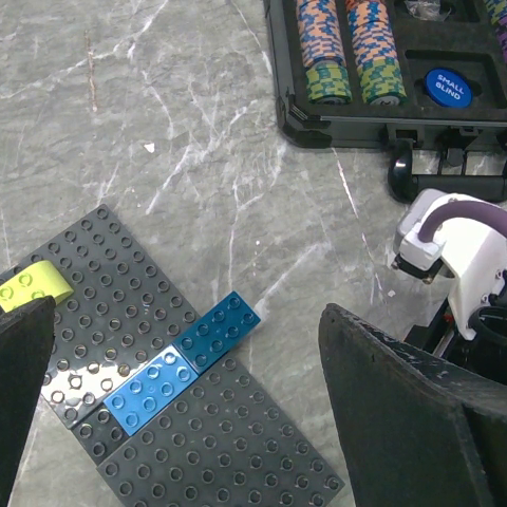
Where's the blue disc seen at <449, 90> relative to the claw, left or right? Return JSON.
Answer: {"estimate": "right"}
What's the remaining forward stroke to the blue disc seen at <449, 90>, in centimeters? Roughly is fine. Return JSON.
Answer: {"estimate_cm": 33}
